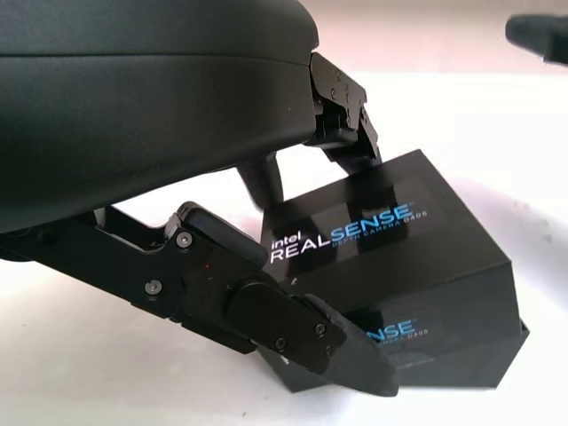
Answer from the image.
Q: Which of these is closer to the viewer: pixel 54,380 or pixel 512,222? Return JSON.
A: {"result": "pixel 54,380"}
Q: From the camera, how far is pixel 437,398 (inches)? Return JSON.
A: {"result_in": 6.0}
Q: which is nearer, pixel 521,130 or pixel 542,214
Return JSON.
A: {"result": "pixel 542,214"}
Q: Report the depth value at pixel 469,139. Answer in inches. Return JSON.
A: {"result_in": 14.4}
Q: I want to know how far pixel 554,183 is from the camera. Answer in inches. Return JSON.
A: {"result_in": 11.8}
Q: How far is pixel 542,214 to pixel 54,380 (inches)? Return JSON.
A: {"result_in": 13.1}
